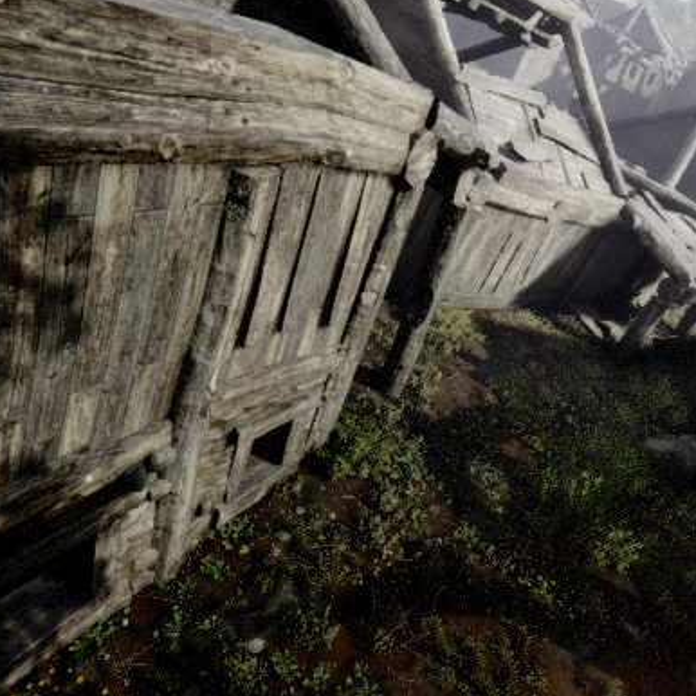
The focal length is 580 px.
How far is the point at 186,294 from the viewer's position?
420 cm

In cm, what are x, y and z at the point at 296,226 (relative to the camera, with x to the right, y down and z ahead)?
(-42, -103, 480)

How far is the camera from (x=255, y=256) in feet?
14.3

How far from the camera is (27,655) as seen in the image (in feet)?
16.4

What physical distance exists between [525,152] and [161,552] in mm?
9346

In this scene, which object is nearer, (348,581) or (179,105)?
(179,105)

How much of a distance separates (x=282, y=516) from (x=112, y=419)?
322cm

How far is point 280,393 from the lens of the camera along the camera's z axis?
626 cm

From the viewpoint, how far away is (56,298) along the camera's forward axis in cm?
336

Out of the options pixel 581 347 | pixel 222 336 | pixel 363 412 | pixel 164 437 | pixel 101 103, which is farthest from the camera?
pixel 581 347

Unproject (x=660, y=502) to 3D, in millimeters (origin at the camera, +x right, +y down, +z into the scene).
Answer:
(5312, 2588, 9638)

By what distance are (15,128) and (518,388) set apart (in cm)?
954

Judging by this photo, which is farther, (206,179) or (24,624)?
(24,624)

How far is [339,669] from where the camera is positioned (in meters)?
6.01

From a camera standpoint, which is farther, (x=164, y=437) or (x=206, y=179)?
(x=164, y=437)

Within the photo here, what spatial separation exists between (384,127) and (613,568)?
6866mm

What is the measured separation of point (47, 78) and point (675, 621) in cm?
908

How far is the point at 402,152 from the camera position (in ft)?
17.1

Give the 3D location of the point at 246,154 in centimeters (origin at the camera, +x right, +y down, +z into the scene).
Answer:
(-66, -127, 373)

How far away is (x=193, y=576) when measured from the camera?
6.29m

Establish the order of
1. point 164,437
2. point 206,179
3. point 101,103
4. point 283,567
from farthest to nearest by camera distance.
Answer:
point 283,567, point 164,437, point 206,179, point 101,103

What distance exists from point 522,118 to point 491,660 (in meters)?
9.97

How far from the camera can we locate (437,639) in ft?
21.4
